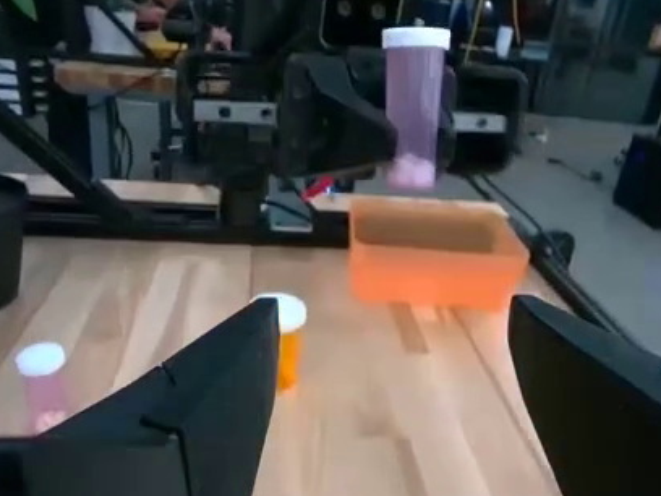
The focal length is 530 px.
Would taping a card over the right half of the image leave the white cap @ (41, 359) mostly uncovered? yes
Of the two sideways gaps around the white cap @ (41, 359), is the gap to the left border the smaller one? yes
